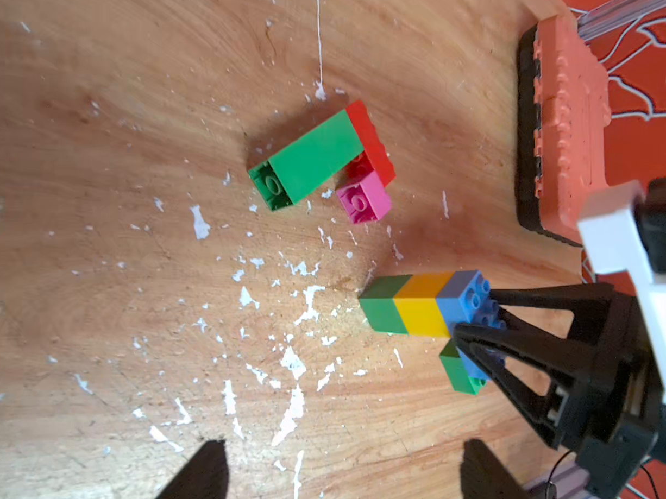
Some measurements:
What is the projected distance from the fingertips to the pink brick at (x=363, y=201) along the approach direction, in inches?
Around 8.0 in.
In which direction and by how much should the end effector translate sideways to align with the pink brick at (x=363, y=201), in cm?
Right by 1.7 cm.
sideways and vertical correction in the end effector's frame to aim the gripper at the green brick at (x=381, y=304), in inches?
Right by 1.2 in, then down by 2.9 in.
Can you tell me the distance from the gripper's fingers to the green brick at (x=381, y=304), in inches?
Around 7.5 in.
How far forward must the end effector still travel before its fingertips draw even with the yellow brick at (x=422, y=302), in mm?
Around 149 mm.
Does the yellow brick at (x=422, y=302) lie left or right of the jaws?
Right.
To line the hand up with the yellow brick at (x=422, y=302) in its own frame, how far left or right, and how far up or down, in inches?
Right by 2.2 in, then down by 2.2 in.
